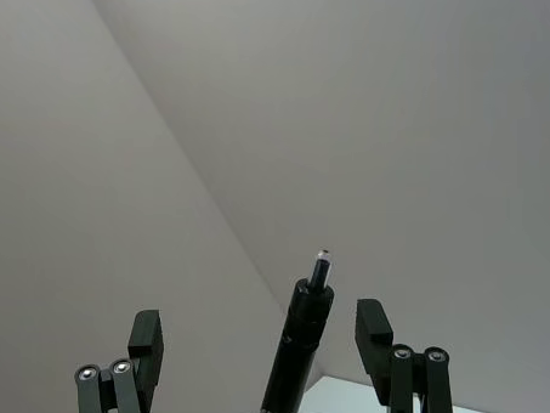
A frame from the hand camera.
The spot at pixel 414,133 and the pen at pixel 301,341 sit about 332 mm from each other.
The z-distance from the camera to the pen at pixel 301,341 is 143 mm.
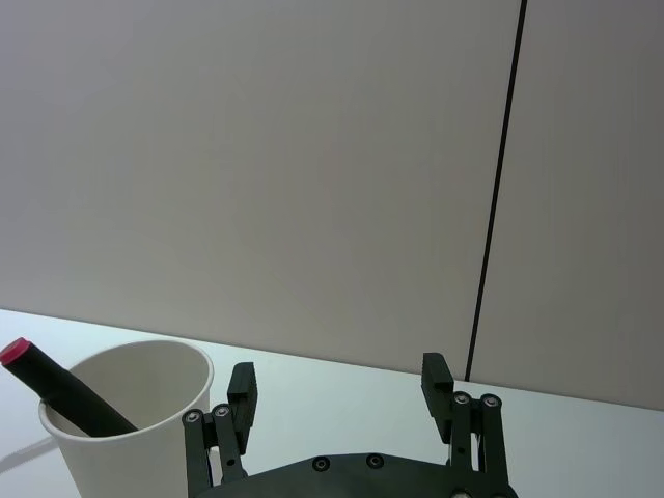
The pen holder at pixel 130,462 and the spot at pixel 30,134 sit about 391 mm from each other.
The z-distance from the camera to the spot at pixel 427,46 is 310 mm.
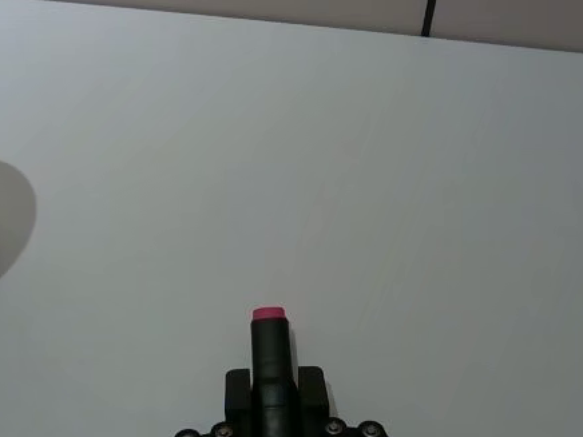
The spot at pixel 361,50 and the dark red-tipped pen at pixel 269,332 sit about 192 mm from each other.
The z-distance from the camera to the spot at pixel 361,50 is 300 mm.
